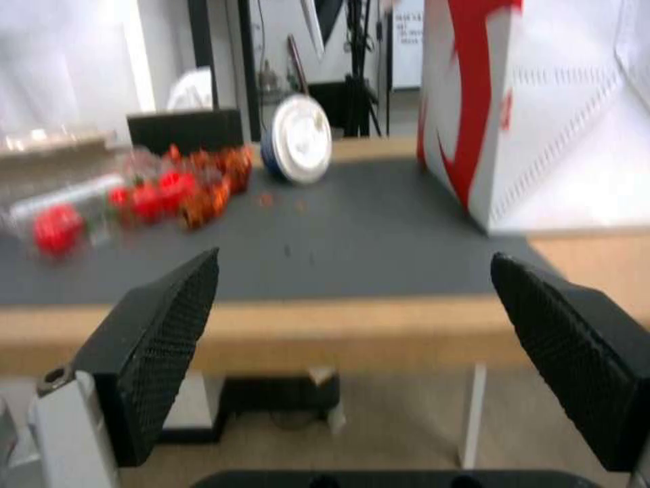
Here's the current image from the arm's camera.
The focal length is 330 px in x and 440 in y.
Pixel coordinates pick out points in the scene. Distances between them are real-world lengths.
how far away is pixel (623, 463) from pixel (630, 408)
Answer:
about 1.1cm
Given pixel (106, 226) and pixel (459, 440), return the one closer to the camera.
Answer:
pixel (106, 226)
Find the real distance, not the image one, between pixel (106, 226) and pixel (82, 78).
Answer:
about 62.4cm
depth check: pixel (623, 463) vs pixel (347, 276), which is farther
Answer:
pixel (347, 276)
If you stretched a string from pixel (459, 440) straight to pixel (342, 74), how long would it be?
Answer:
about 224.7cm
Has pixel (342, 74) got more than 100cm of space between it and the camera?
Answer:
yes
